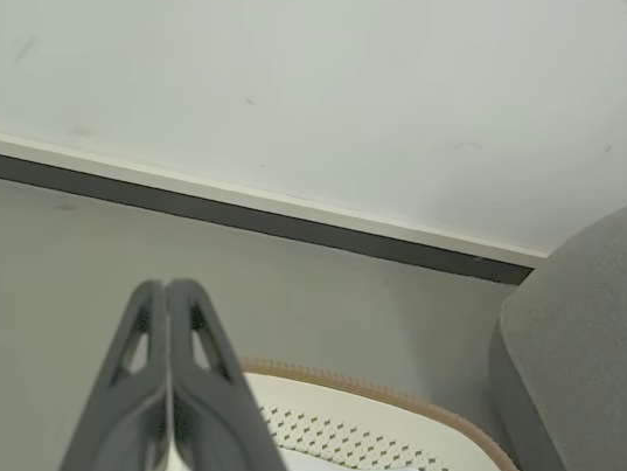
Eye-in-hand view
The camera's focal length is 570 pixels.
What's the camera depth reading for the spot at column 480, row 279? Measure in centimeters. No need to be exact. Leave out the unit.

101

distance camera the spot at column 50, row 37
Measure in centimeters. No need to be exact. Leave out the unit.

62

At what distance from the camera does the spot at column 387, row 468 appear? Measure in centimeters. No need to be exact. Leave out the unit.

57

